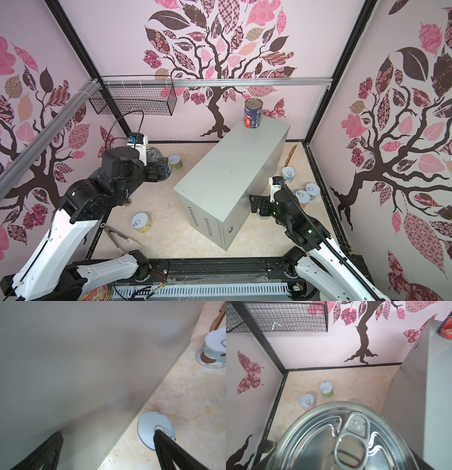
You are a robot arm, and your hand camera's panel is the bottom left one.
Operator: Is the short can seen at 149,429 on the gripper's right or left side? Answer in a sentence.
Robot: The lateral correction needed for the short can seen at 149,429 is to the right.
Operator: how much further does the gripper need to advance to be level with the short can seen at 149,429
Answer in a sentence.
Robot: Looking down the gripper's axis, the fingertips are behind the short can seen at 149,429 by 80 mm.
